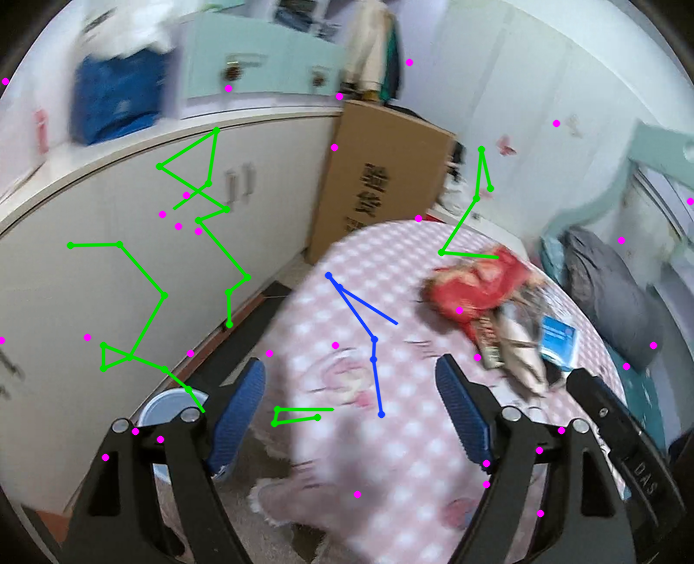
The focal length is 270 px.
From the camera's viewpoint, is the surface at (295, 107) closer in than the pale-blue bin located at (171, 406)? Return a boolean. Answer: false
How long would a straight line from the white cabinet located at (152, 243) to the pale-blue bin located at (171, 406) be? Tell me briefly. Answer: The distance is about 0.408 m.
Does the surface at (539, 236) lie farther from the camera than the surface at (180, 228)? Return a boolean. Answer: true
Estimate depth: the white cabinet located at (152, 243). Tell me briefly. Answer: 0.468 m, roughly.
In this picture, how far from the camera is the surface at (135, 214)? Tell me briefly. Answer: It's 0.389 m away.
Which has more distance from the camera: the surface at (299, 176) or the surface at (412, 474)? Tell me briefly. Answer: The surface at (299, 176) is further away.
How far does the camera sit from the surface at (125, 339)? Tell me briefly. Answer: About 0.475 m from the camera.
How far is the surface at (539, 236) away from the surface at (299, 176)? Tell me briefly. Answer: roughly 1.519 m
